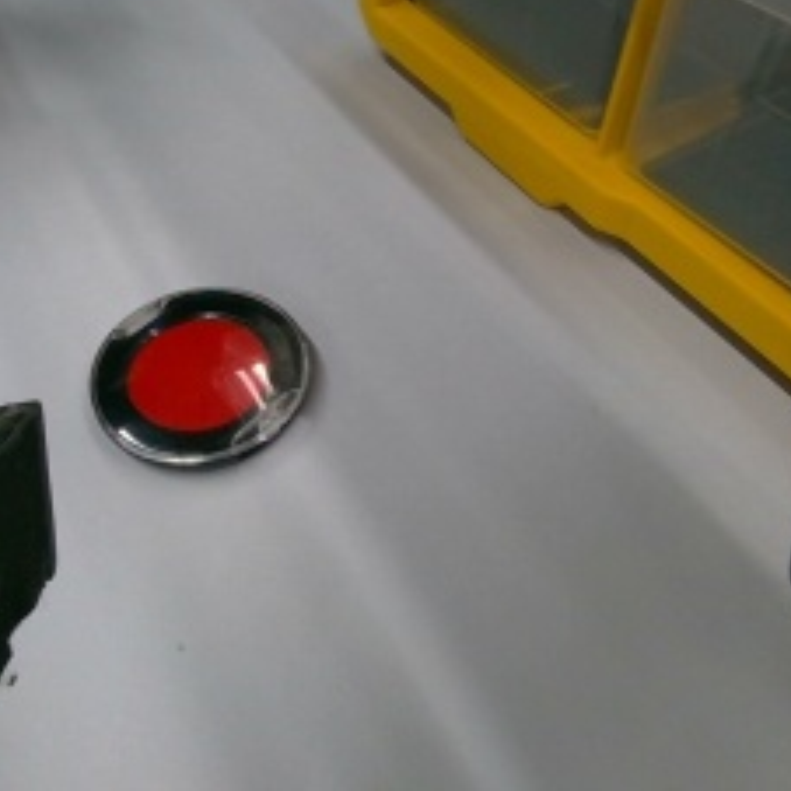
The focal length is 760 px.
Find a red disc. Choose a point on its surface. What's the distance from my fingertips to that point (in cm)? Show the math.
Where the fingertips would meet: at (405, 429), depth ~ 11.2 cm
Red disc: at (201, 369), depth ~ 21.7 cm
Forward = object depth - fingertip depth = 21.7 - 11.2 = 10.5 cm
Right of the fingertips ~ -5.0 cm
Down from the fingertips ~ -0.9 cm
Total distance = sqrt(forward**2 + right**2 + down**2) = sqrt(10.5**2 + (-5.0)**2 + (-0.9)**2) = 11.7 cm
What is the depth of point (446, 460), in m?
0.204
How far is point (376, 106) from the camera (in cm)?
30.3
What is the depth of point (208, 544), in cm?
19.1
